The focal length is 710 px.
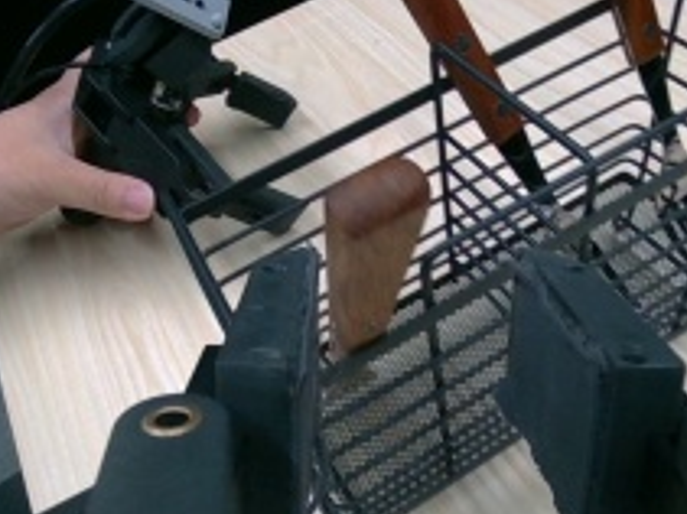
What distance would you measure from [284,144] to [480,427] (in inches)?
9.43

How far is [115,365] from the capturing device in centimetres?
35.4

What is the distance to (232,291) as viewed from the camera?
369 mm

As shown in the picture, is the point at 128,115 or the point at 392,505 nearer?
the point at 392,505

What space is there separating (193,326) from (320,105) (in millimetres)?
182

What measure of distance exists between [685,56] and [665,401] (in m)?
0.42

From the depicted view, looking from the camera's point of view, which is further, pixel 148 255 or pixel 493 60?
pixel 148 255

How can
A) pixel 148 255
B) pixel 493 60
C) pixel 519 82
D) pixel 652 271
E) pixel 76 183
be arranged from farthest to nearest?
pixel 519 82
pixel 148 255
pixel 76 183
pixel 652 271
pixel 493 60

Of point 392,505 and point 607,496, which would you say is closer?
point 607,496

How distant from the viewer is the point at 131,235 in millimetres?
416

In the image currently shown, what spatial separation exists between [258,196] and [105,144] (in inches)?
3.22

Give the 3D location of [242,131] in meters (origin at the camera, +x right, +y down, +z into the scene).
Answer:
(-0.066, -0.082, 0.463)

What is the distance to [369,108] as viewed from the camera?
455mm

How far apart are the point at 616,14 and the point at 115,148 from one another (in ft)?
0.78

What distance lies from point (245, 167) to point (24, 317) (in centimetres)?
15.3

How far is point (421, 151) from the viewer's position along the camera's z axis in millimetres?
420

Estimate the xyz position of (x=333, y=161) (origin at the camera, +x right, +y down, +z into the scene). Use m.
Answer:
(-0.006, -0.058, 0.429)

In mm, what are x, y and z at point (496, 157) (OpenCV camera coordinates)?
(86, -56, 396)

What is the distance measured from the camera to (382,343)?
0.17m

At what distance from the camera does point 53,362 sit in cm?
36.3

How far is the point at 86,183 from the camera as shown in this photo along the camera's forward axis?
0.35 meters

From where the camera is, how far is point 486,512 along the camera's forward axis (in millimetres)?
272

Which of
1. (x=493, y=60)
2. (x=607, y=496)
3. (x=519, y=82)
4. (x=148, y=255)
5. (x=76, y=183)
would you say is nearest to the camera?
(x=607, y=496)
